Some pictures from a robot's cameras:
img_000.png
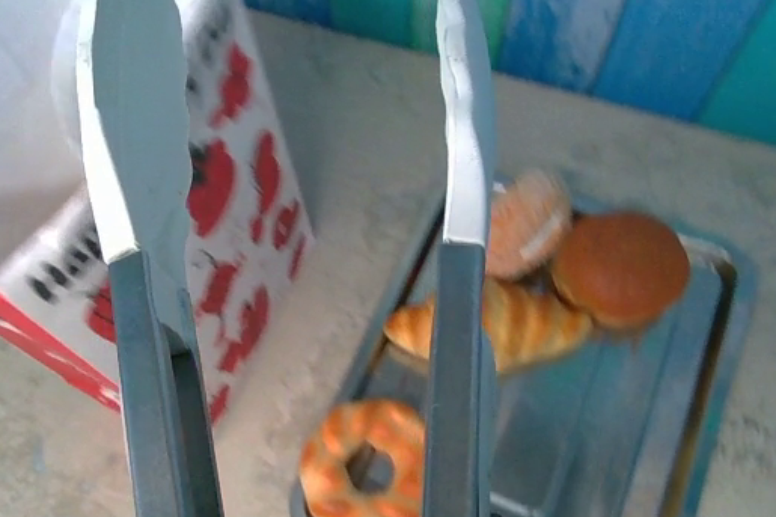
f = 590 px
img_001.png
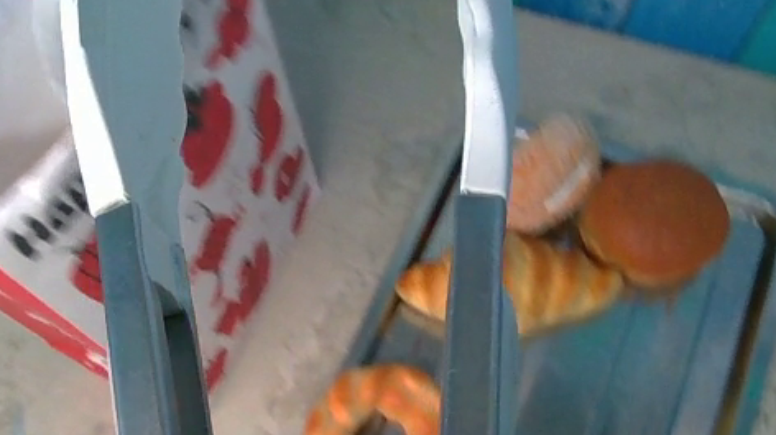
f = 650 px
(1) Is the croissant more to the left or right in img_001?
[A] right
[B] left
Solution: [A]
